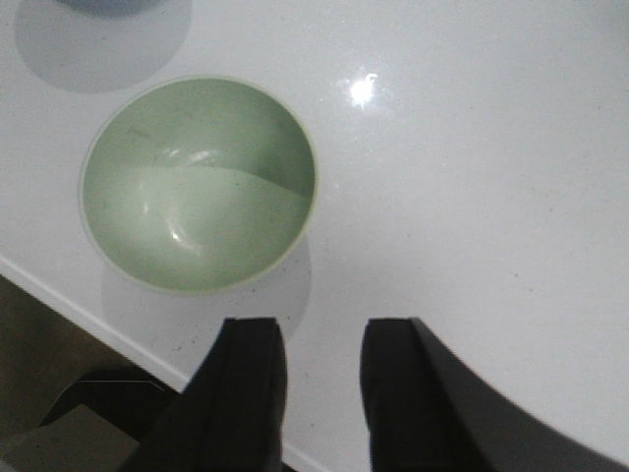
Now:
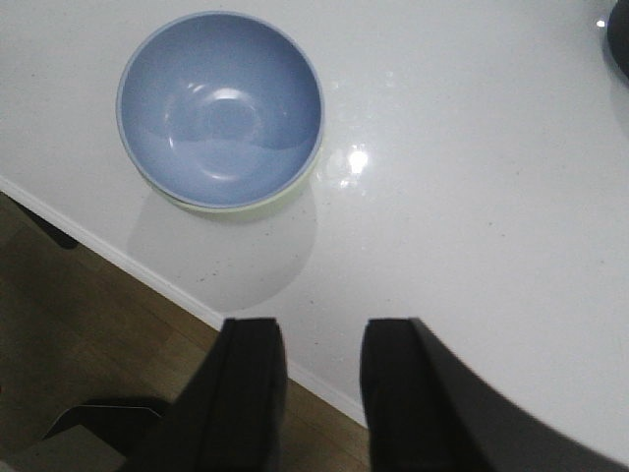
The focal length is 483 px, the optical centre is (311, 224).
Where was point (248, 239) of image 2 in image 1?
[231, 297]
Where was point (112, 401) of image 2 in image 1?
[115, 372]
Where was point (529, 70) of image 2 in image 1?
[568, 71]
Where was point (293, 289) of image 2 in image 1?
hidden
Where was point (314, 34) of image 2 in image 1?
[308, 25]
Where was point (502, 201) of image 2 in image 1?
[530, 246]
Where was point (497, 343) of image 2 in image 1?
hidden
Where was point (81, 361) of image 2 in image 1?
[81, 332]
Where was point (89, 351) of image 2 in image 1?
hidden
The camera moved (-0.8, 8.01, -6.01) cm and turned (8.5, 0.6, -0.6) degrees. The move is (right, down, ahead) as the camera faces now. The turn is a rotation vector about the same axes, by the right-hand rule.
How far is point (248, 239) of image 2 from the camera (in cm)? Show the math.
Match in image 1: (231, 297)
Lens distortion: small
Corrected for the turn = (231, 297) rotated by (-8.5, -0.6, 0.6) degrees = (222, 372)
Shift in y = 372 − 239 = 133 px
Pixels from centre = 372 − 224 = 148 px
Depth = (focal length × move down − pixels from centre × move ahead) / shift = (483 × 8.01 − 148 × (-6.01)) / 133 = (3868.83 − (-889.48)) / 133 = 4758.31 / 133 = 35.8 cm
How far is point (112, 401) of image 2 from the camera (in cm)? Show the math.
Match in image 1: (115, 372)
Lens distortion: small
Corrected for the turn = (115, 372) rotated by (-8.5, -0.6, 0.6) degrees = (95, 453)
Shift in y = 453 − 401 = 52 px
Pixels from centre = 453 − 224 = 229 px
Depth = (focal length × move down − pixels from centre × move ahead) / shift = (483 × 8.01 − 229 × (-6.01)) / 52 = (3868.83 − (-1376.29)) / 52 = 5245.12 / 52 = 100.9 cm
